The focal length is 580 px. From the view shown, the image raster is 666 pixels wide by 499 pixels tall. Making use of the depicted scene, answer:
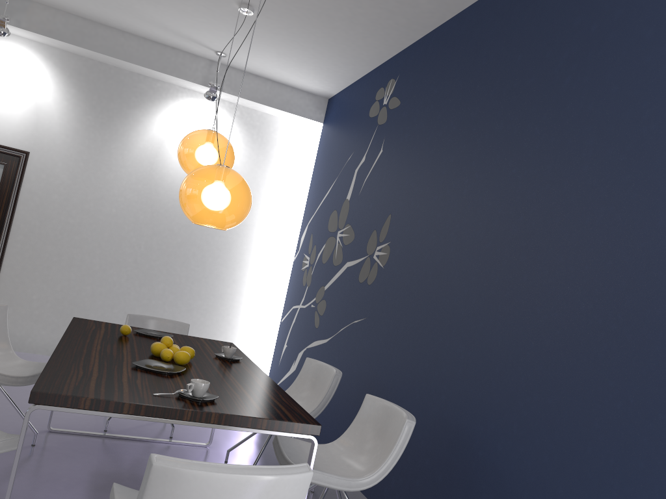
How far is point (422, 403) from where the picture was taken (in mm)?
3533

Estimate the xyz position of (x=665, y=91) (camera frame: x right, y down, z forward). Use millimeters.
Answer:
(1360, -649, 2363)

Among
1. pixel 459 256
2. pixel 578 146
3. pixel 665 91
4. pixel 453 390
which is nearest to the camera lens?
pixel 665 91

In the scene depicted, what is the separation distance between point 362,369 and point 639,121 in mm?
2667

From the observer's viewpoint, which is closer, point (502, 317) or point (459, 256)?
point (502, 317)

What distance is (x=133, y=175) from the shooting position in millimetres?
6375

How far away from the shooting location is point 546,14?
322 centimetres

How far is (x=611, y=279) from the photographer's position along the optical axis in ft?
7.91

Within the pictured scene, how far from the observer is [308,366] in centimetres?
424

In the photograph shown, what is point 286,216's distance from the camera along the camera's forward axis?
6.99 metres

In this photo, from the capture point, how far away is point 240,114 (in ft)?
22.2

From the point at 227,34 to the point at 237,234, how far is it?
2276mm

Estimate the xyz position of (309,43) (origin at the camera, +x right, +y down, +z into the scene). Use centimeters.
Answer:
(-21, -190, 533)

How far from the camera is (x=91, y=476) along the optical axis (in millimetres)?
3327

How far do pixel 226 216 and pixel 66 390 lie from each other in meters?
1.03

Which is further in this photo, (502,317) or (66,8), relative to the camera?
(66,8)

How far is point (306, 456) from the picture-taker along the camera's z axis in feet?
9.89

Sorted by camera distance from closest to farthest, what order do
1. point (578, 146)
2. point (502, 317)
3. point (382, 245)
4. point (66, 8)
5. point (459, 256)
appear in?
point (578, 146) < point (502, 317) < point (459, 256) < point (382, 245) < point (66, 8)

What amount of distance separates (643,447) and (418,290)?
6.27 ft

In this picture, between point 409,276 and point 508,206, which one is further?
point 409,276

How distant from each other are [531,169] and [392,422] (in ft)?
4.99

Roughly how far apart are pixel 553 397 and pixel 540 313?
40 cm

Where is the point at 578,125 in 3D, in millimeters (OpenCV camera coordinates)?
(1188, -600, 2791)
